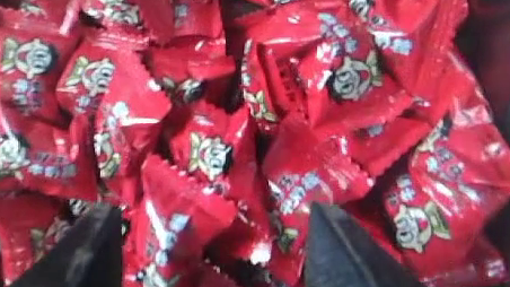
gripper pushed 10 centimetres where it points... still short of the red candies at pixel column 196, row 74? no
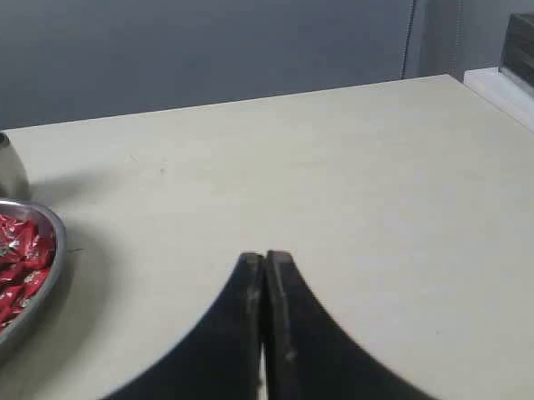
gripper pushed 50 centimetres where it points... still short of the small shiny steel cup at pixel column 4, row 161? no
